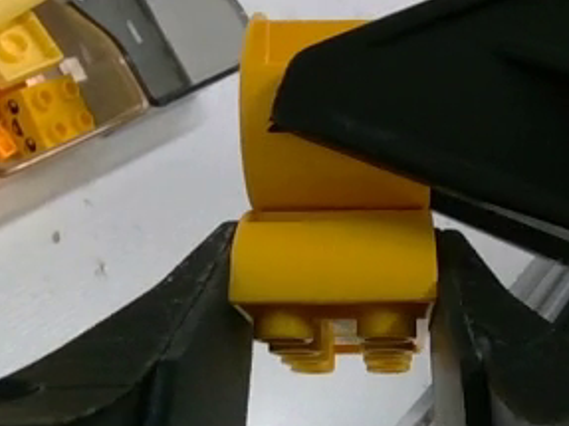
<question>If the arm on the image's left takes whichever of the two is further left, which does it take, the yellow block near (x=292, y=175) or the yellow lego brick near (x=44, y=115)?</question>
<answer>the yellow lego brick</answer>
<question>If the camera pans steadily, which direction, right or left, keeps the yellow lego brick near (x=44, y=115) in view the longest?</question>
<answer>left</answer>
